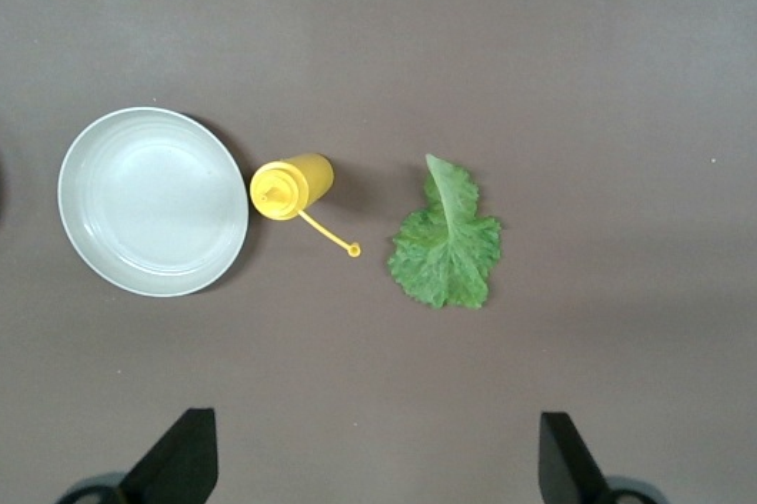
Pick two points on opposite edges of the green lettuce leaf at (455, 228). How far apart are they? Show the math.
Actual size ≈ 13.9 cm
Endpoints: (425, 302), (475, 182)
Apparent size = √((475 - 425)² + (302 - 182)²) = 130 px
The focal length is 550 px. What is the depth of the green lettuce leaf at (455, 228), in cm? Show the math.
Distance from the camera = focal length · actual size / apparent size = 550 · 13.9 / 130 = 58.8 cm
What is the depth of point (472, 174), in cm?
57.8
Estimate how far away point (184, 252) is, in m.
0.592
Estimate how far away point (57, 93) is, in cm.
57.0
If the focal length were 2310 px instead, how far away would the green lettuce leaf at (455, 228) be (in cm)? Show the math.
Distance from the camera = focal length · actual size / apparent size = 2310 · 13.9 / 130 = 247.0 cm
